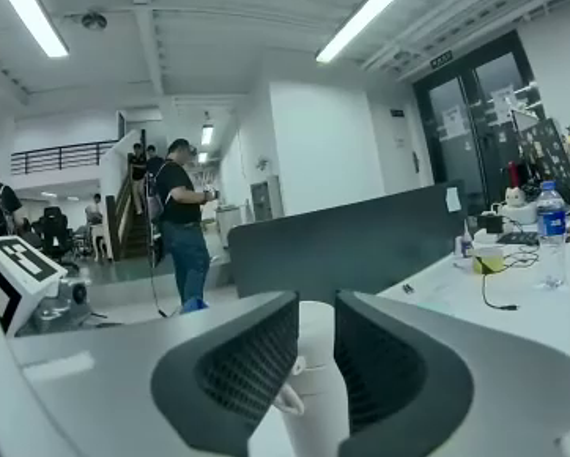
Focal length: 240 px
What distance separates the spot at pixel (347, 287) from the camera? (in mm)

546 mm

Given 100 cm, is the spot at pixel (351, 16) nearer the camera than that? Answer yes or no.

no

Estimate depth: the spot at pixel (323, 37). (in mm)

2247 mm

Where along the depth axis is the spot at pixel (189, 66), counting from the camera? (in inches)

101.6 in

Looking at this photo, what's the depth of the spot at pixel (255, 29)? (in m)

2.020 m

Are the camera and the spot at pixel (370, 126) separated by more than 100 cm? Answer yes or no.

yes

